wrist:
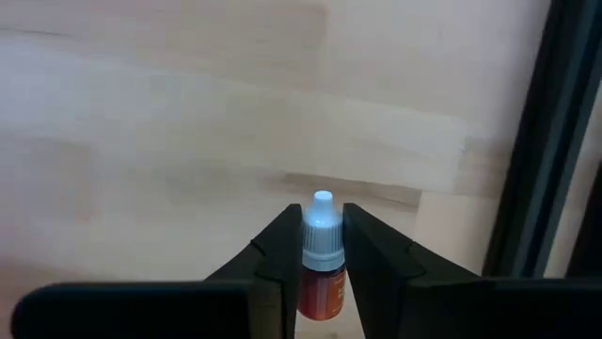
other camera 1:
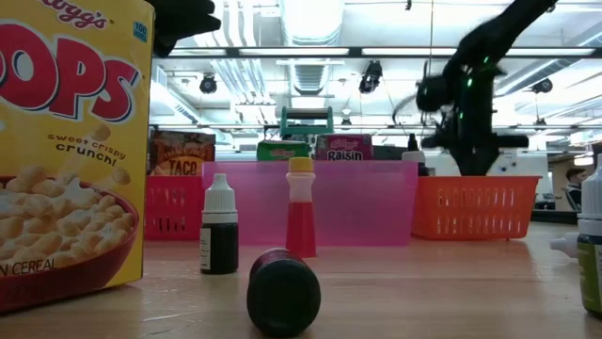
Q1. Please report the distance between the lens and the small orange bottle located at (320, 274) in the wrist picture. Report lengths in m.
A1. It's 0.100m away.

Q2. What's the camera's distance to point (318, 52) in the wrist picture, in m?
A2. Estimated at 0.158m.

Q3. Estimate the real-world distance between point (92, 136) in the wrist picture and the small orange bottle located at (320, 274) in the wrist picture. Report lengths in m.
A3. 0.140m or so.

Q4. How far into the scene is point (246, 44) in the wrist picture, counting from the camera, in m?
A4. About 0.155m from the camera.

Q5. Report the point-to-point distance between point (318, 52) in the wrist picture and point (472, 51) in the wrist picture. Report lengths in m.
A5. Approximately 0.082m.

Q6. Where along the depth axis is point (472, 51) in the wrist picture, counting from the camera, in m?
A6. Maybe 0.161m.

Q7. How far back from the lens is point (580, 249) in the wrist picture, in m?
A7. Point (580, 249) in the wrist picture sits about 0.179m away.

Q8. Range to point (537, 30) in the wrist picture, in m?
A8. It's 0.161m away.

